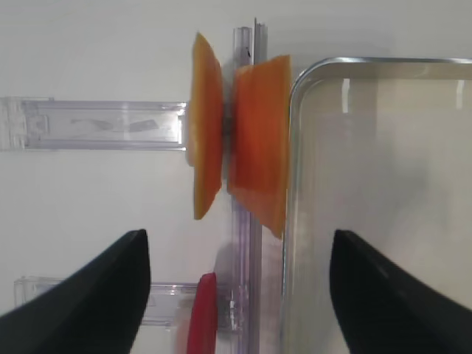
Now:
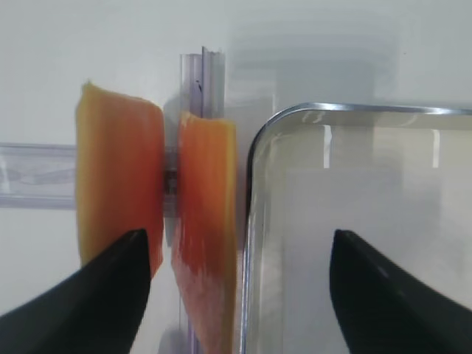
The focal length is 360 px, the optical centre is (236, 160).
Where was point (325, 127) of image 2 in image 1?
[344, 80]
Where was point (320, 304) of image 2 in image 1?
[343, 221]
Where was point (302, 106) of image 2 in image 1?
[329, 60]
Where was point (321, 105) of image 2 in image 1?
[344, 59]
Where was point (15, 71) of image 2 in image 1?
[111, 46]
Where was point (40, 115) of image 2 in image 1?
[129, 79]
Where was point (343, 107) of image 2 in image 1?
[361, 60]
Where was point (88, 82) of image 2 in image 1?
[164, 52]
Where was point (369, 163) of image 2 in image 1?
[380, 108]
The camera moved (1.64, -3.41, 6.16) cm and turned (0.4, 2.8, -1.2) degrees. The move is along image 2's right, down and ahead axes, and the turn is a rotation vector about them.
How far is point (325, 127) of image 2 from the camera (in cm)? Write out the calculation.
In image 1: (344, 80)
Lens distortion: small
Corrected for the turn = (344, 80) rotated by (-0.4, -2.8, 1.2) degrees = (327, 86)
Disparity in y = 86 - 127 = -41 px
Pixels from centre = 86 - 160 = -74 px
Depth = (focal length · move down - pixels from centre · move ahead) / disparity = (360 · (-3.41) - (-74) · 6.16) / (-41) = (-1227.6 - (-455.84)) / (-41) = -771.76 / (-41) = 18.8 cm
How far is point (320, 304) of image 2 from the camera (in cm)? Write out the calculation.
In image 1: (343, 221)
Lens distortion: small
Corrected for the turn = (343, 221) rotated by (-0.4, -2.8, 1.2) degrees = (323, 225)
Disparity in y = 225 - 304 = -79 px
Pixels from centre = 225 - 160 = 65 px
Depth = (focal length · move down - pixels from centre · move ahead) / disparity = (360 · (-3.41) - 65 · 6.16) / (-79) = (-1227.6 - 400.4) / (-79) = -1628 / (-79) = 20.6 cm
